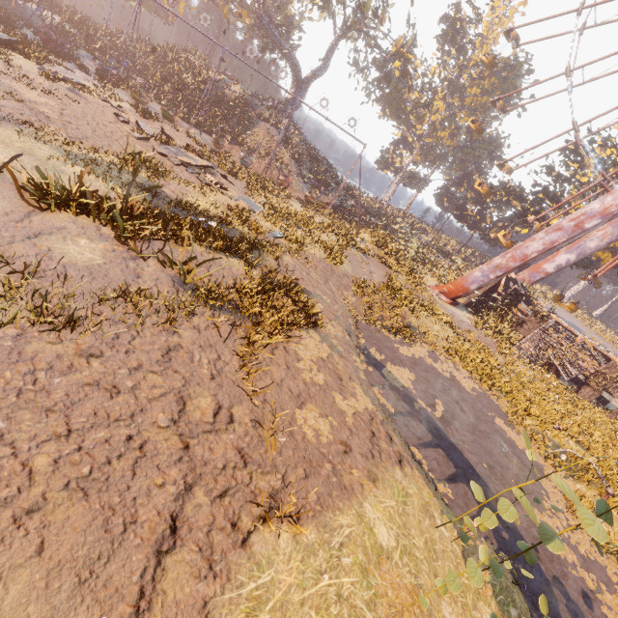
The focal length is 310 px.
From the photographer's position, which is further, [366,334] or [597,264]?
[597,264]

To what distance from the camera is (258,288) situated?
312 inches

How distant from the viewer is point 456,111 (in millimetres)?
48594

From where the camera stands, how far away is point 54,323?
456 centimetres

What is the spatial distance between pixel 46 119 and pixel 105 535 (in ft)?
43.0

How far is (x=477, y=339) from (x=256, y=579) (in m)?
18.9

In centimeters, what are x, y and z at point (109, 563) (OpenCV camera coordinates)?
(-186, 238, 289)

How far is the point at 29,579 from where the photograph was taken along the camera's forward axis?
2.58 m

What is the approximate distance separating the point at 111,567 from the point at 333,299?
922 centimetres

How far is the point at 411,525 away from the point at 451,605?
1.06 metres

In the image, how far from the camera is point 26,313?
4457mm

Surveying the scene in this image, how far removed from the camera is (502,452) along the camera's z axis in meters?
9.83

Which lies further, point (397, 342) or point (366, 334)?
point (397, 342)

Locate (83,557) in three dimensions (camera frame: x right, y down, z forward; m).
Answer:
(-2.07, 2.28, 2.83)

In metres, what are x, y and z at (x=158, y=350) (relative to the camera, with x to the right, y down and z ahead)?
(-2.52, 0.69, 5.18)

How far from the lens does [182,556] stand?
3209 millimetres

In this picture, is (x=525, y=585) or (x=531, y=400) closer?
(x=525, y=585)

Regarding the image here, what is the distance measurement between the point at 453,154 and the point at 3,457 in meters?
63.0

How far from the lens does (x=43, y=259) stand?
5.43 m

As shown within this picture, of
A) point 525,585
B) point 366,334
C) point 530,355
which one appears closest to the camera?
point 525,585

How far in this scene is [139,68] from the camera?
32688 millimetres

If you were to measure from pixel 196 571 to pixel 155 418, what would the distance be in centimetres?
185

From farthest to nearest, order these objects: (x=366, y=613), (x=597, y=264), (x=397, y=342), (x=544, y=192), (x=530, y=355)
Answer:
(x=597, y=264) > (x=544, y=192) > (x=530, y=355) > (x=397, y=342) > (x=366, y=613)
